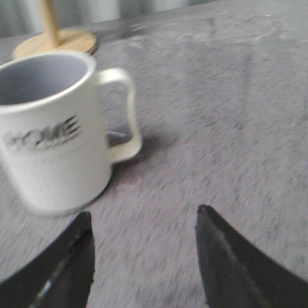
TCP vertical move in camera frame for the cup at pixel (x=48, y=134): up
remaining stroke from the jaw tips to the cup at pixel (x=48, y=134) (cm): 8.5
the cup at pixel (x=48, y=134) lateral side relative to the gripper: left
